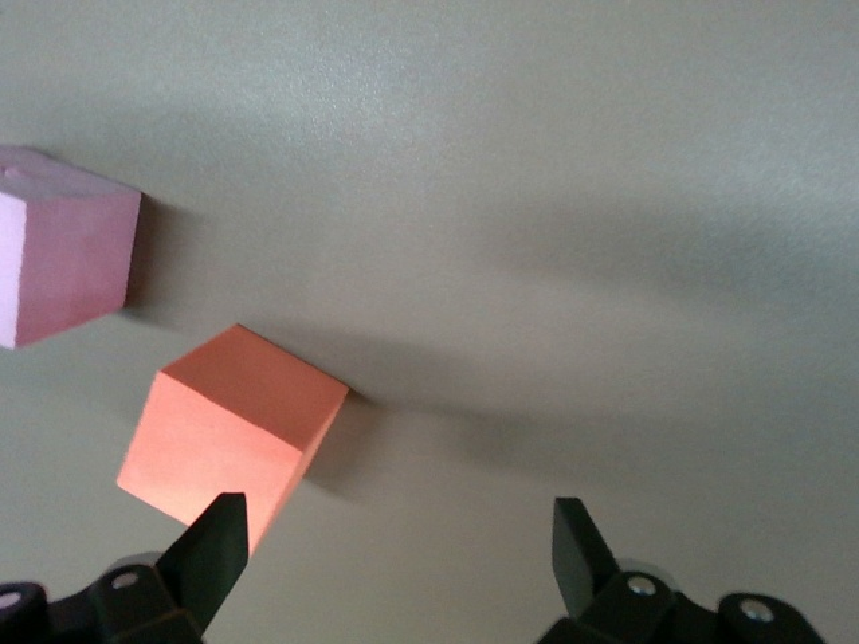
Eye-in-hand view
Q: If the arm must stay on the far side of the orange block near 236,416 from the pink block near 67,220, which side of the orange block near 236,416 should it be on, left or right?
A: Right.
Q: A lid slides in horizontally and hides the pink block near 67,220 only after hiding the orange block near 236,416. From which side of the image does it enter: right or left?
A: Right.
